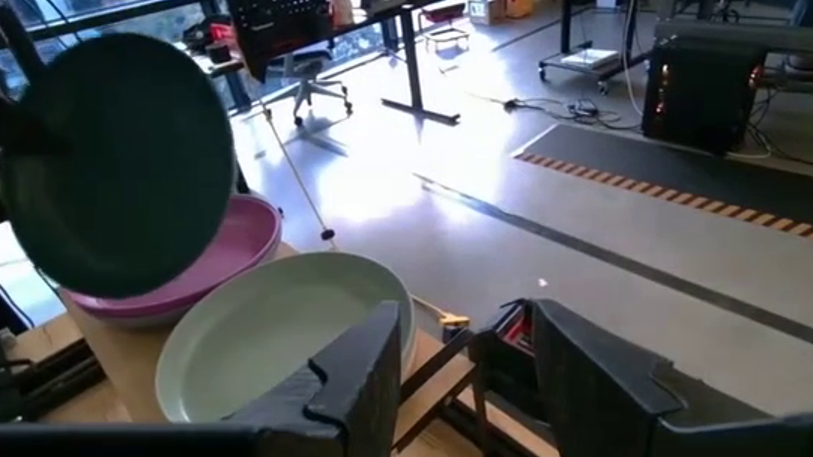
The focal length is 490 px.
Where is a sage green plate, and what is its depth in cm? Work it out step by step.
Position in the image: (253, 332)
Endpoints: (159, 362), (410, 299)
Apparent size = √((410 − 159)² + (362 − 299)²) = 259 px
Real size ≈ 18.7 cm
Depth = focal length × real size ÷ apparent size = 490 × 18.7 ÷ 259 = 35.4 cm
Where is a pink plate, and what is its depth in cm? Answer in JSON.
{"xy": [245, 241], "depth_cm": 51.4}
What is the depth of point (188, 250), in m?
0.361
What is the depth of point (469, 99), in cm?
362.3
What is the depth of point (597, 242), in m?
2.075
